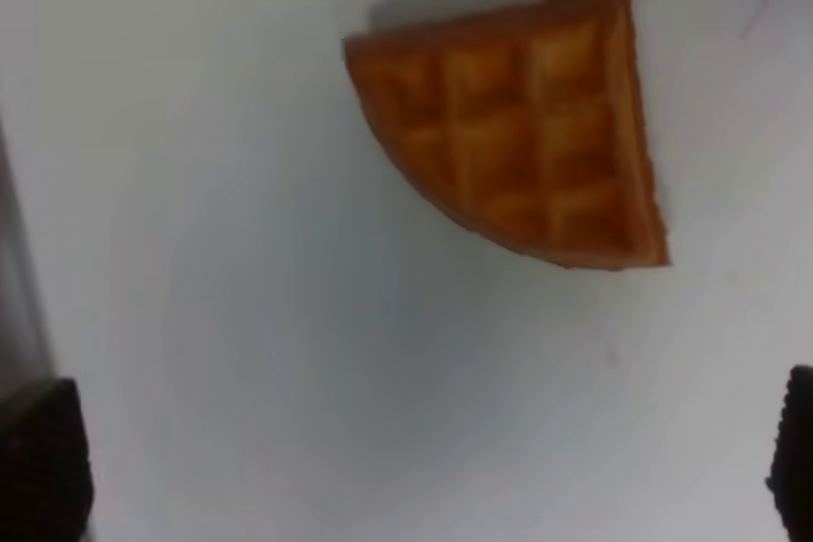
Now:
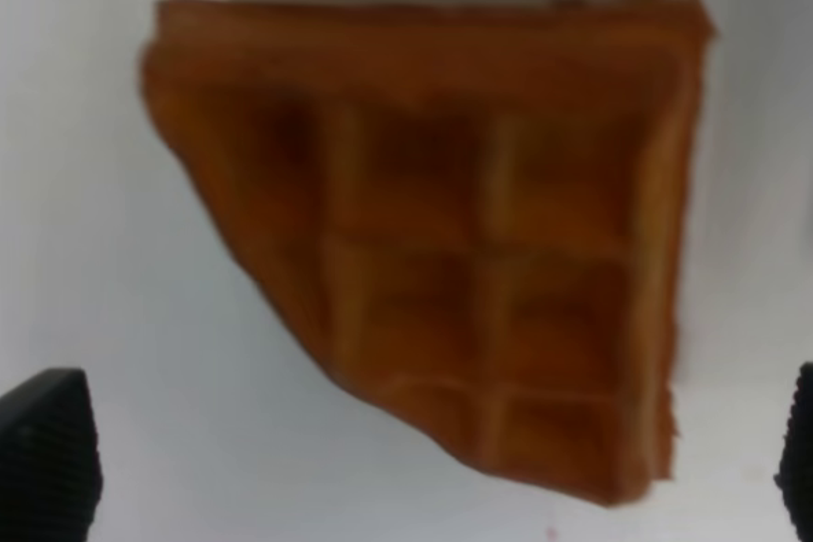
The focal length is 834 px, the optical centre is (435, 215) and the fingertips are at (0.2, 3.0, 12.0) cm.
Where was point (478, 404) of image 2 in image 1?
[542, 207]
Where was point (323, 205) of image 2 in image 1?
[445, 106]
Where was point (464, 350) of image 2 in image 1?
[530, 179]
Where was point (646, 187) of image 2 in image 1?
[609, 62]
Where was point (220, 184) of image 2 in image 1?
[389, 109]
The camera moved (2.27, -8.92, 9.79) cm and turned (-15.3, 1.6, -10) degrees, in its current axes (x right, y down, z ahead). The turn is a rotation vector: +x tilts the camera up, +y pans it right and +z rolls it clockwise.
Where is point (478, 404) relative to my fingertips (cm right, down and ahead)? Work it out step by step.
Same point in image 1: (542, 207)
Lens distortion: small
Without the rotation = (542, 207) rotated by (15.3, -1.6, 10) degrees = (542, -2)
Parallax in y = -2 - 404 = -406 px
Pixels from centre = -2 - 215 = -217 px
Depth = (focal length · move down - pixels from centre · move ahead) / parallax = (834 · (-8.92) - (-217) · 9.79) / (-406) = (-7439.28 - (-2124.43)) / (-406) = -5314.85 / (-406) = 13.1 cm
Right of the camera = (x - centre x) · depth / focal length = (478 - 435) · 13.1 / 834 = 0.7 cm
Down from the camera = (y - centre y) · depth / focal length = (404 - 215) · 13.1 / 834 = 3.0 cm
From the fingertips = (right, down, depth) - fingertips = (0.7, 3.0, 13.1) - (0.2, 3.0, 12.0) = (0.5, 0.0, 1.1) cm
Between the fingers? maybe
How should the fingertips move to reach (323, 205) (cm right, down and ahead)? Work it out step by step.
Same point in image 1: (445, 106)
Lens distortion: small
Without the rotation = (445, 106) rotated by (15.3, -1.6, 10) degrees = (462, -132)
Parallax in y = -132 - 205 = -337 px
Pixels from centre = -132 - 215 = -347 px
Depth = (focal length · move down - pixels from centre · move ahead) / parallax = (834 · (-8.92) - (-347) · 9.79) / (-337) = (-7439.28 - (-3397.13)) / (-337) = -4042.15 / (-337) = 12.0 cm
Right of the camera = (x - centre x) · depth / focal length = (323 - 435) · 12.0 / 834 = -1.6 cm
Down from the camera = (y - centre y) · depth / focal length = (205 - 215) · 12.0 / 834 = -0.1 cm
From the fingertips = (right, down, depth) - fingertips = (-1.6, -0.1, 12.0) - (0.2, 3.0, 12.0) = (-1.8, -3.1, 0.0) cm
Between the fingers? no
